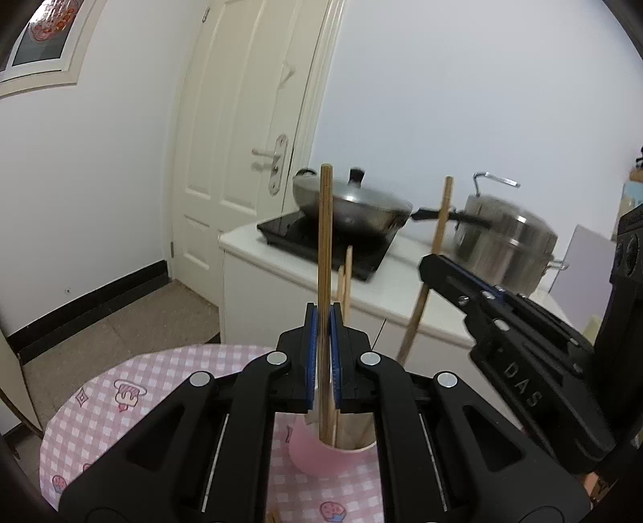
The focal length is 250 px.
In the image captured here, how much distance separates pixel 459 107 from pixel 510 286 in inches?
23.15

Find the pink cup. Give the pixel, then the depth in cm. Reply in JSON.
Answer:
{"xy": [313, 458], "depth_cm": 16.4}

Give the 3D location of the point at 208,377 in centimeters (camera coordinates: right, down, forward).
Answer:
(-3.6, 4.0, 6.4)

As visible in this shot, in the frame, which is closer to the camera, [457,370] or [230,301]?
[457,370]

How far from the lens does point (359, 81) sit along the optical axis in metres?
0.735

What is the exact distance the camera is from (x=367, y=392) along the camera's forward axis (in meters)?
0.066

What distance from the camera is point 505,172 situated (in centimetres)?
64.1

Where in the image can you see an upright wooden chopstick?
(325,241)

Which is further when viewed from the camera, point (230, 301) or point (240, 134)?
point (240, 134)

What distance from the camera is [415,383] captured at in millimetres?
69

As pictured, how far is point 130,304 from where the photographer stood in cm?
114.9

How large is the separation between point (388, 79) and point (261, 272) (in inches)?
29.45

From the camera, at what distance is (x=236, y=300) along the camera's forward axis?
554 millimetres

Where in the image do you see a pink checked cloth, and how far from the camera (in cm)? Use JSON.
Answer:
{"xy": [161, 382], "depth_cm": 24.3}

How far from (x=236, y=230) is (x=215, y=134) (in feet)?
2.461

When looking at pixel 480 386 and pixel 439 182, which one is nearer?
pixel 480 386

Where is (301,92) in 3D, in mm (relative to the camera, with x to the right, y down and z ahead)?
(-86, -595, 823)

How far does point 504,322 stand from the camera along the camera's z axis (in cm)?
8.2

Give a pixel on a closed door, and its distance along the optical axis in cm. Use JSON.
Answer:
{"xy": [241, 141], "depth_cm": 99.4}

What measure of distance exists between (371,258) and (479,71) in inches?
29.94

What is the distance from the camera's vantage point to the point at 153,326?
107.9 centimetres

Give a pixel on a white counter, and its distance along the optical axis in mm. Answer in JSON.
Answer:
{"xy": [401, 305], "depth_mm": 437}
